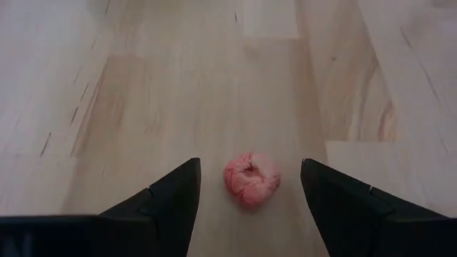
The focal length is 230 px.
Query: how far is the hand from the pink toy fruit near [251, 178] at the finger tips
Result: Approximately 0.5 cm.
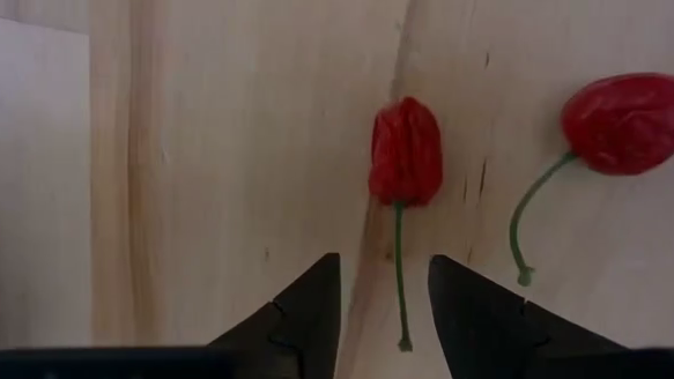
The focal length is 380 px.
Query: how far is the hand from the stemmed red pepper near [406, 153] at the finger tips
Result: Approximately 3.5 cm.
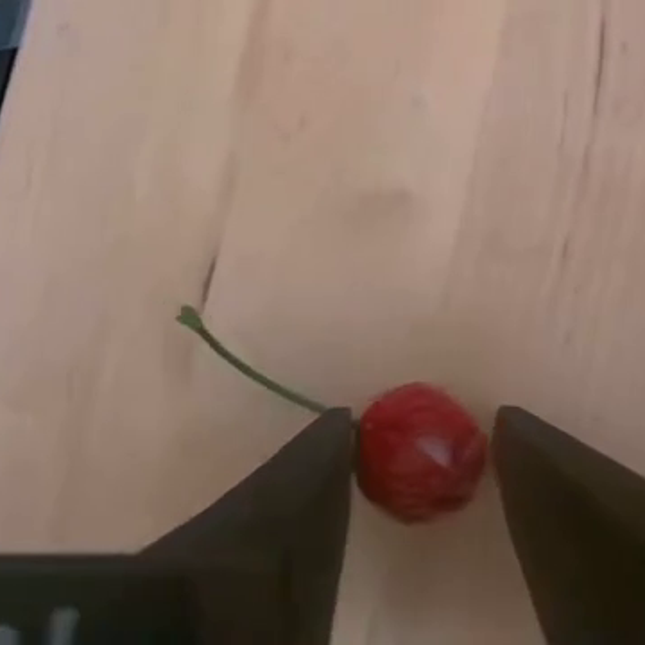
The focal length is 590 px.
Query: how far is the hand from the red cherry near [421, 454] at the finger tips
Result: Approximately 1.2 cm.
